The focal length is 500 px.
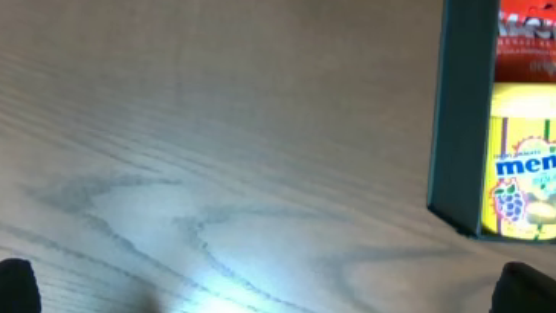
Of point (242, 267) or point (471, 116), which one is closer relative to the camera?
point (471, 116)

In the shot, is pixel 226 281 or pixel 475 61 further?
pixel 226 281

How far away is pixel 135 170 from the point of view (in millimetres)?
374

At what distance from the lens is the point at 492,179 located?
12.05 inches

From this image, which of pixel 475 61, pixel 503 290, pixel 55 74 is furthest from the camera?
pixel 55 74

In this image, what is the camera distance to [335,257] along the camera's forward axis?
390 millimetres

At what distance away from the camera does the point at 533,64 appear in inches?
13.01

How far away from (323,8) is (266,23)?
44 mm

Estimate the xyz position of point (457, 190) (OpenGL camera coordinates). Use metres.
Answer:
(0.119, -0.022, -0.338)

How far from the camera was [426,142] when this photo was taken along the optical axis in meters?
0.381

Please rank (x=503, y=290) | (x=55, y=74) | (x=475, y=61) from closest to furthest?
(x=503, y=290) → (x=475, y=61) → (x=55, y=74)

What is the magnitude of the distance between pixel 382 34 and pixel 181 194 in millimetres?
194

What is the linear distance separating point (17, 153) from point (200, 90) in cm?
14.7

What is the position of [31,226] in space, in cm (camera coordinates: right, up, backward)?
(-18.9, -5.4, -37.7)

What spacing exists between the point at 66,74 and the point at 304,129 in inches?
7.24

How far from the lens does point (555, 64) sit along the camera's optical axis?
1.092 ft

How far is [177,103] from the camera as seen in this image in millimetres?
369

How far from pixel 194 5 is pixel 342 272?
0.761 ft

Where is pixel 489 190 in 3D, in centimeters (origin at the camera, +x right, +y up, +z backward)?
(12.8, -2.0, -30.8)

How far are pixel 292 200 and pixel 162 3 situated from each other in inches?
6.98

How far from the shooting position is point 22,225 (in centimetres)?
37.7

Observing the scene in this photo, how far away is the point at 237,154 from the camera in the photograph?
37.6 cm

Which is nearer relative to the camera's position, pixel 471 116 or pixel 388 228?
pixel 471 116
